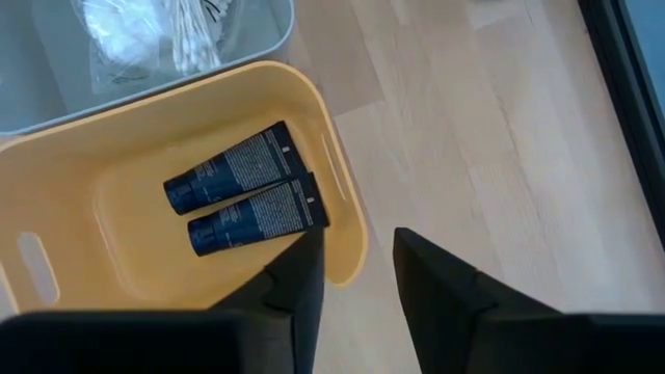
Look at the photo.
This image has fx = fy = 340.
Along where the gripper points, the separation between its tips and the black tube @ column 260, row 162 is 6 in.
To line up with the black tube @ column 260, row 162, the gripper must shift left.
